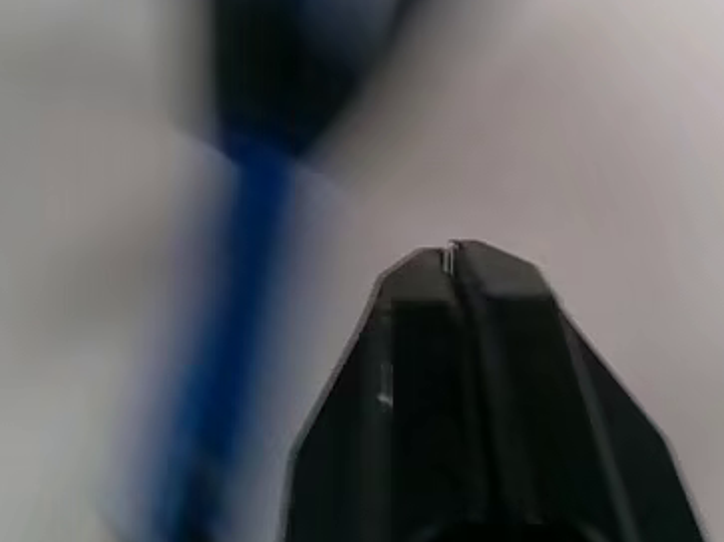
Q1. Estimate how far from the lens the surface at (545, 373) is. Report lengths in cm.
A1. 6.8 centimeters

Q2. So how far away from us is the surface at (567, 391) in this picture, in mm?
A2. 67 millimeters

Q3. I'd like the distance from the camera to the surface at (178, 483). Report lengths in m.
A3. 0.096 meters

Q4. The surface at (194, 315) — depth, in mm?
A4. 106 millimeters

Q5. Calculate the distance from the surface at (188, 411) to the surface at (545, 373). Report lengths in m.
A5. 0.051 meters

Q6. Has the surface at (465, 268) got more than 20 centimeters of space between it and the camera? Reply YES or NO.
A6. NO

